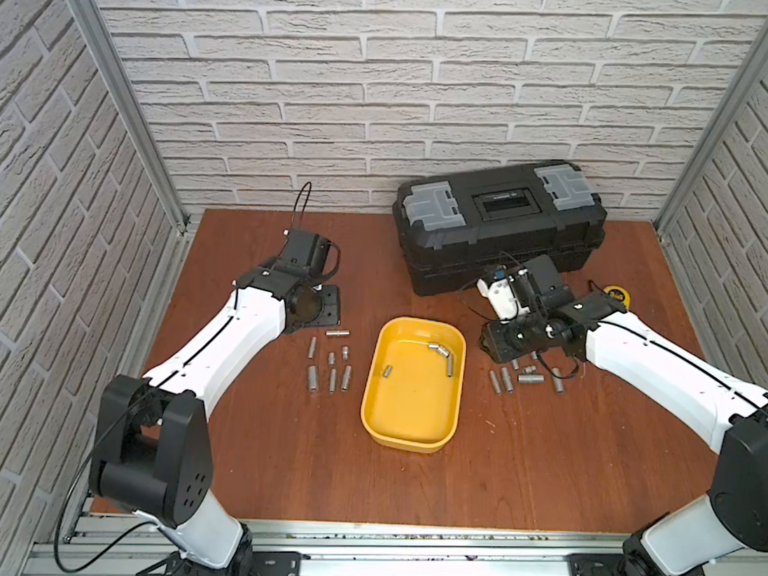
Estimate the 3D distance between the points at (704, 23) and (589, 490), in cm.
84.3
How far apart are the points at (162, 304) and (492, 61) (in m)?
0.844
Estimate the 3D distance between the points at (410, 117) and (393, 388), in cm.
55.2
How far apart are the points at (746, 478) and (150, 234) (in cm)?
114.3
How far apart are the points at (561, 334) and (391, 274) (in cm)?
56.3
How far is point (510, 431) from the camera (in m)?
0.908
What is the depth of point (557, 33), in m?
0.921
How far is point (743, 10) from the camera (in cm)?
88.2
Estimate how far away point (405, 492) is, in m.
0.843
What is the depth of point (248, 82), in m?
0.997
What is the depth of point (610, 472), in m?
0.868
